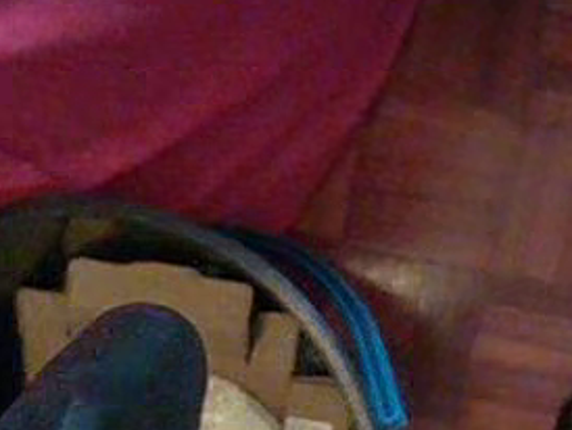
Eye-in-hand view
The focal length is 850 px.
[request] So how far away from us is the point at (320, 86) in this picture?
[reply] about 22.9 inches
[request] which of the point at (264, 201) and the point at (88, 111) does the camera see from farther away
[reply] the point at (264, 201)
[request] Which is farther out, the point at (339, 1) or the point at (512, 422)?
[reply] the point at (512, 422)
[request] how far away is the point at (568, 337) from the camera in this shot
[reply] about 25.0 inches
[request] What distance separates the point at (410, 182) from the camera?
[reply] about 26.6 inches
